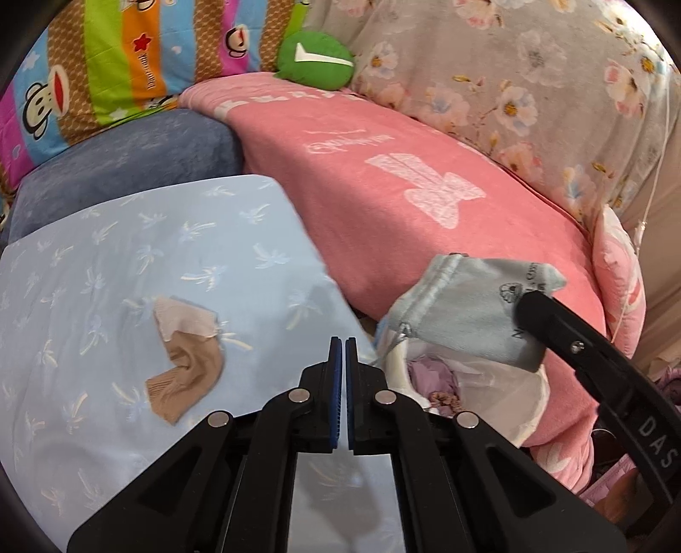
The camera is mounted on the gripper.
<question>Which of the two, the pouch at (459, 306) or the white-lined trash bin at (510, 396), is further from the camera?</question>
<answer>The white-lined trash bin</answer>
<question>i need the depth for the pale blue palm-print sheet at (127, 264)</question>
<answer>9.9 inches</answer>
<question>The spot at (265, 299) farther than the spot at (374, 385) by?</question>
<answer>7.7 inches</answer>
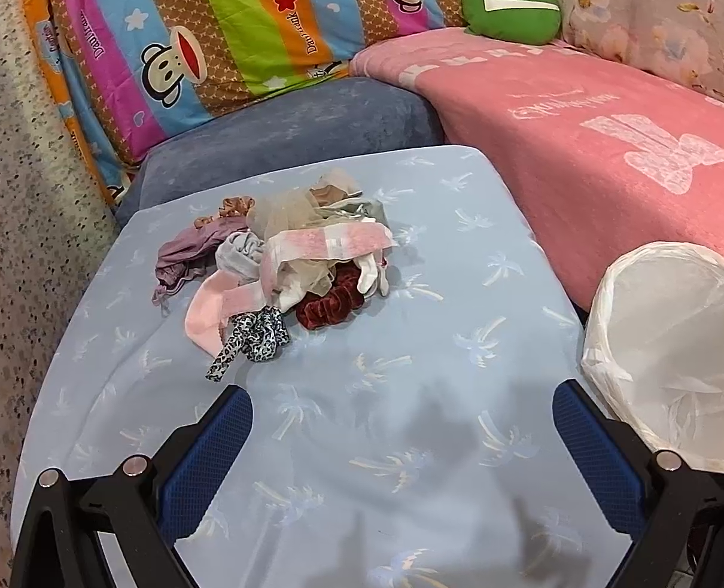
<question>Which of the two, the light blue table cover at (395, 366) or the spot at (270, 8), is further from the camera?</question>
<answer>The spot at (270, 8)</answer>
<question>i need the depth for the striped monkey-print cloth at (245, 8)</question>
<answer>28.6 inches</answer>
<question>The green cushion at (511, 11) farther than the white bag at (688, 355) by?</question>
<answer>21.3 inches</answer>
